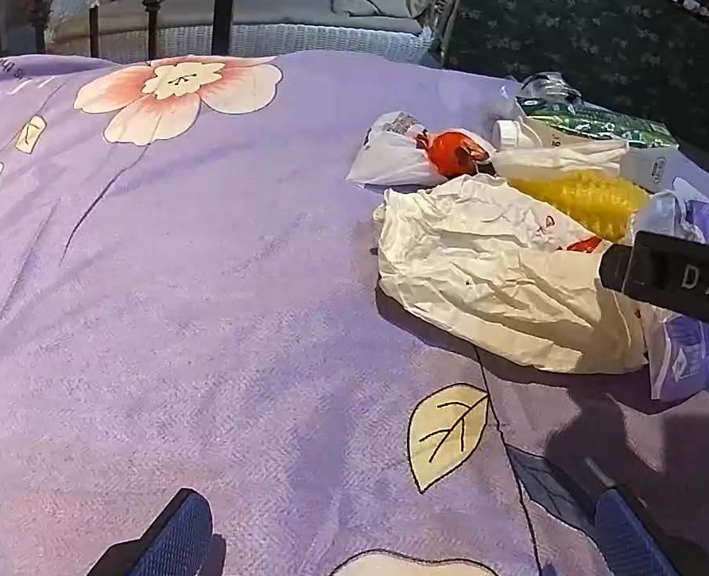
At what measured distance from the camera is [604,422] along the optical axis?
18.6 cm

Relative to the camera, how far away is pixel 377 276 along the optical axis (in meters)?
0.228

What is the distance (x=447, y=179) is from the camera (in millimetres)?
282

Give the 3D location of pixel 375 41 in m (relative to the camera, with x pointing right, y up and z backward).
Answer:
(0.041, 0.675, -1.212)

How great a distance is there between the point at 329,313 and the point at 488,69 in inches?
87.79

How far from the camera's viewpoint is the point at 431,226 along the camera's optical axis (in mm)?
223

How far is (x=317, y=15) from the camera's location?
3.997ft

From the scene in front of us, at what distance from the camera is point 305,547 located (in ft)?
0.443

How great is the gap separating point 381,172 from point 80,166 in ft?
0.614

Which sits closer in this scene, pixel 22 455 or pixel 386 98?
pixel 22 455

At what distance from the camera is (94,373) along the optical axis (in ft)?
0.551

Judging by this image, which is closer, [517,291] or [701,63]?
[517,291]

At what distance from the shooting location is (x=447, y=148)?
0.904ft

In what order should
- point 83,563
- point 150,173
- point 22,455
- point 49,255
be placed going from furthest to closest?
point 150,173
point 49,255
point 22,455
point 83,563

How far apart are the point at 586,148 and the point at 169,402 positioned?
253 millimetres

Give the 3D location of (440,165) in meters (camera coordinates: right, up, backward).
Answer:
(0.049, 0.073, -0.278)

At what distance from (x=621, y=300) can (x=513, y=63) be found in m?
2.227

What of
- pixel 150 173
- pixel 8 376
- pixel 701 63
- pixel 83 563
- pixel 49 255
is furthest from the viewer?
pixel 701 63

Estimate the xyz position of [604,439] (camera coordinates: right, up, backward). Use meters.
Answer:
(0.104, -0.062, -0.178)

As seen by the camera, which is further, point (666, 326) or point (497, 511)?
point (666, 326)

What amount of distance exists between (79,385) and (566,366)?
0.658 ft

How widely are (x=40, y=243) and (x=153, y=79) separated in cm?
18.5

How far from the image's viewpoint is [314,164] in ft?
0.936
